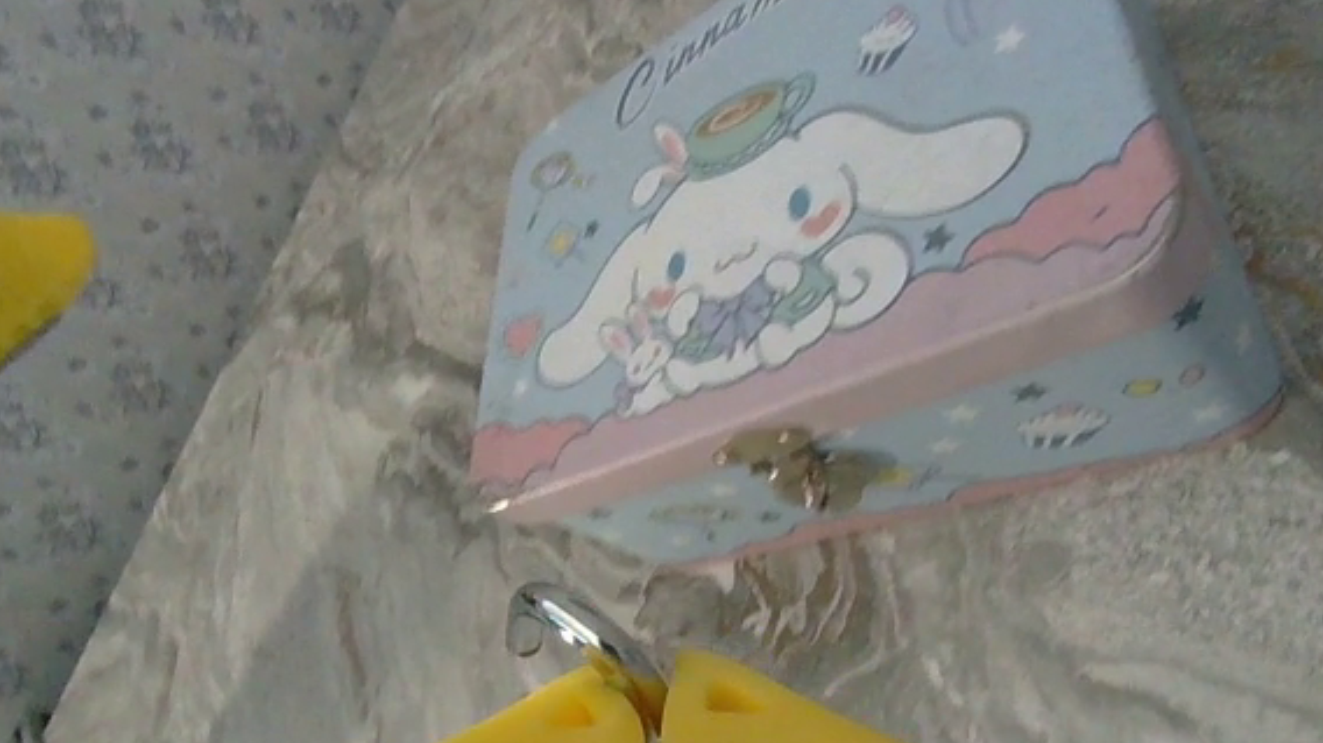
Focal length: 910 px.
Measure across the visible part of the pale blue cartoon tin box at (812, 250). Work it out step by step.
Actual span ≈ 14.1 cm
Edges: (720, 3), (911, 513)
Span in pixels = √((911 - 720)² + (513 - 3)²) = 545 px
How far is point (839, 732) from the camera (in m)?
0.07
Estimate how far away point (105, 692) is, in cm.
57.4
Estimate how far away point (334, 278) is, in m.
0.58
